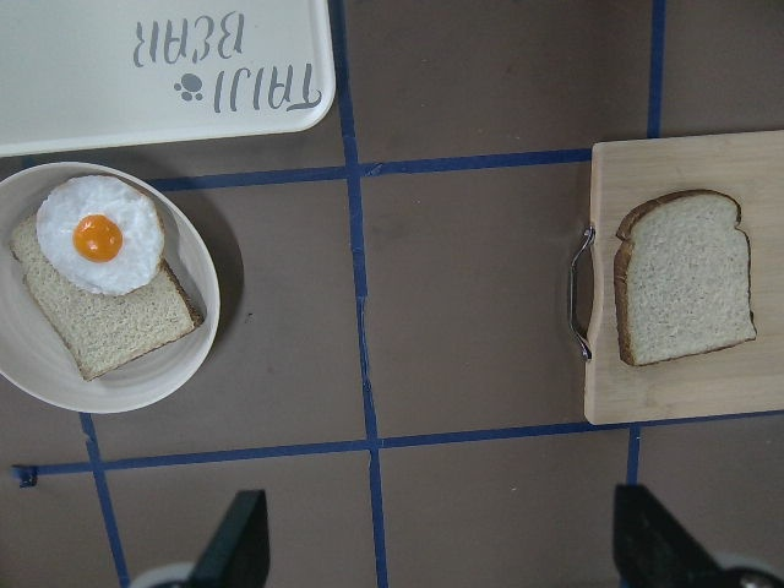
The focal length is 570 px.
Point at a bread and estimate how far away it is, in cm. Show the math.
Location: (681, 268)
Edge pixels: (675, 193), (689, 354)
Size in the image = √((689 - 675)² + (354 - 193)²) = 162 px
Physical size ≈ 13.3 cm
Depth = focal length · physical size / size in the image = 570 · 13.3 / 162 = 46.8 cm
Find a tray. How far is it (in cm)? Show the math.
Location: (739, 379)
Edge pixels: (684, 137), (684, 417)
Size in the image = 417 - 137 = 280 px
Physical size ≈ 23.8 cm
Depth = focal length · physical size / size in the image = 570 · 23.8 / 280 = 48.5 cm
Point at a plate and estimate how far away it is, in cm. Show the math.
Location: (37, 361)
Edge pixels: (109, 168), (109, 412)
Size in the image = 412 - 168 = 244 px
Physical size ≈ 19.7 cm
Depth = focal length · physical size / size in the image = 570 · 19.7 / 244 = 46.0 cm
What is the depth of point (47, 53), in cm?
41.1
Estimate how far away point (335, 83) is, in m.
0.417
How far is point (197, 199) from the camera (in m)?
0.446
